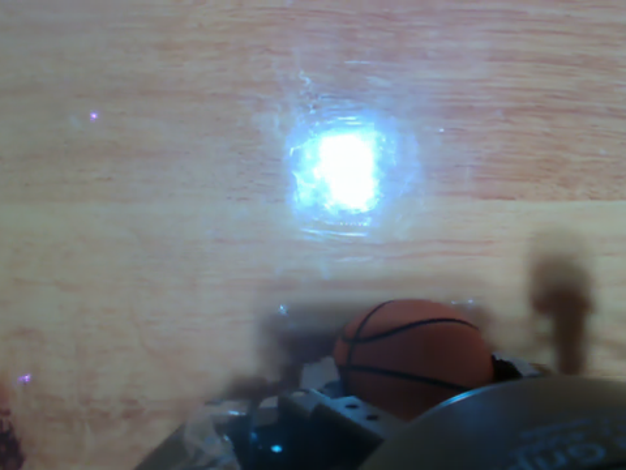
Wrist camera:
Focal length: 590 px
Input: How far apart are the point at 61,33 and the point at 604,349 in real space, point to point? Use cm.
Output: Roughly 26.3 centimeters
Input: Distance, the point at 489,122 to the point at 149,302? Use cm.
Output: Roughly 16.2 centimeters
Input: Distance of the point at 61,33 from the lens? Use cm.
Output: Roughly 24.9 centimeters
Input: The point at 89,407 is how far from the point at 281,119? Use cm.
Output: Roughly 14.7 centimeters
